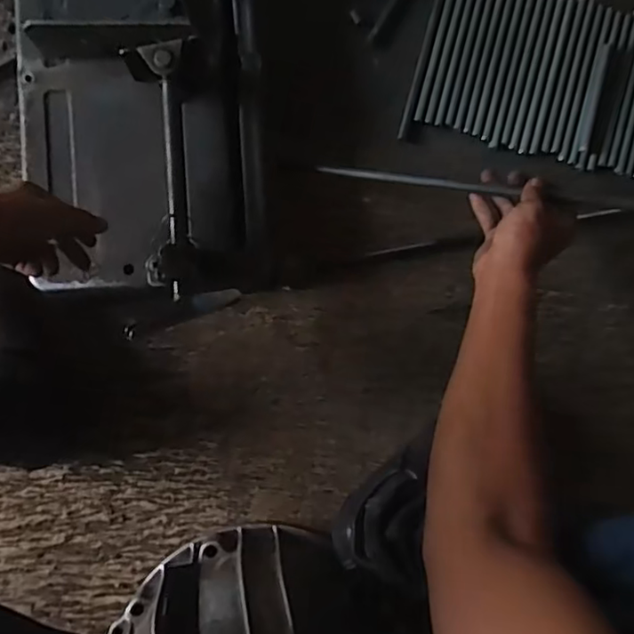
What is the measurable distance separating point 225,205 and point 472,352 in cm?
31.4

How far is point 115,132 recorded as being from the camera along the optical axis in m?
0.625

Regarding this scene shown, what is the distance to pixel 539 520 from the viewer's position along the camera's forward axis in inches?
14.60

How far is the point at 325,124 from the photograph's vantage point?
0.702m

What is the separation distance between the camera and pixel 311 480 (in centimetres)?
68.3

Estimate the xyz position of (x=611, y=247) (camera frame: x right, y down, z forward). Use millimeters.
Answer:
(359, -85, 710)

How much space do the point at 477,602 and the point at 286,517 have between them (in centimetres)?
39.9

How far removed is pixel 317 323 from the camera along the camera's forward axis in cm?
69.7

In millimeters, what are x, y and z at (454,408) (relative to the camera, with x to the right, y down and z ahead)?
(103, 69, 438)

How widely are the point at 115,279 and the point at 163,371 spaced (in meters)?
0.126

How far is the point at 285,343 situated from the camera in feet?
2.247

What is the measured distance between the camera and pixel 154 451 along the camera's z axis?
67.7cm

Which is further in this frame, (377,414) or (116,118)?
(377,414)

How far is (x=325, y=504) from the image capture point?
2.237 feet

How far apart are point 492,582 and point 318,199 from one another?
0.479m

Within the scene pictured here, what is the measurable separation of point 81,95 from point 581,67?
1.905ft

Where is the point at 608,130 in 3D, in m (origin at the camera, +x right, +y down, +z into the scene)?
(0.356, -0.228, 0.710)

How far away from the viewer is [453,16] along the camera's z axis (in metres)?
0.710

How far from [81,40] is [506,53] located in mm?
489

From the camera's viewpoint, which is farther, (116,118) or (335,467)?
(335,467)
